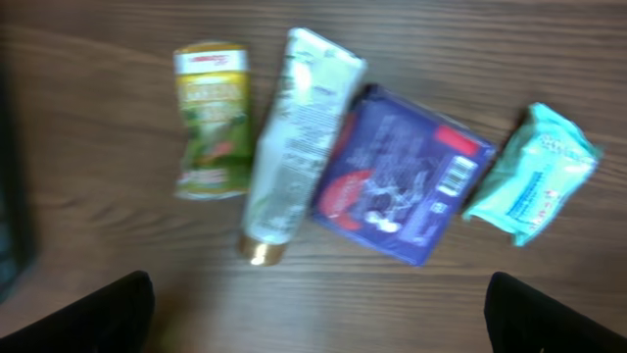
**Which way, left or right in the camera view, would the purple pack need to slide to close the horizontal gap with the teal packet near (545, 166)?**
right

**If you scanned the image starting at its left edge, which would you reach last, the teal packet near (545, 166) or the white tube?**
the teal packet

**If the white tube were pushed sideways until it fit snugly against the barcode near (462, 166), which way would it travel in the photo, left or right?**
right

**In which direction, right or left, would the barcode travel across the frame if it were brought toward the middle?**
left

